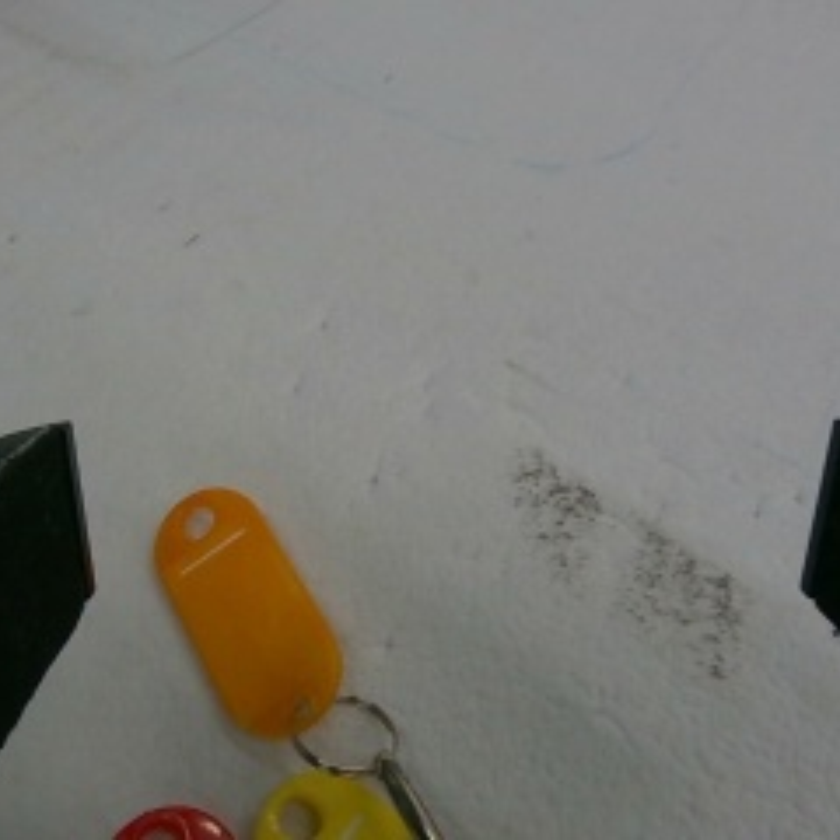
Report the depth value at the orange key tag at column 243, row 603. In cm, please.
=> 13.3 centimeters
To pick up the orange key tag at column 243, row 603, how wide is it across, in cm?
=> 2.2 centimeters
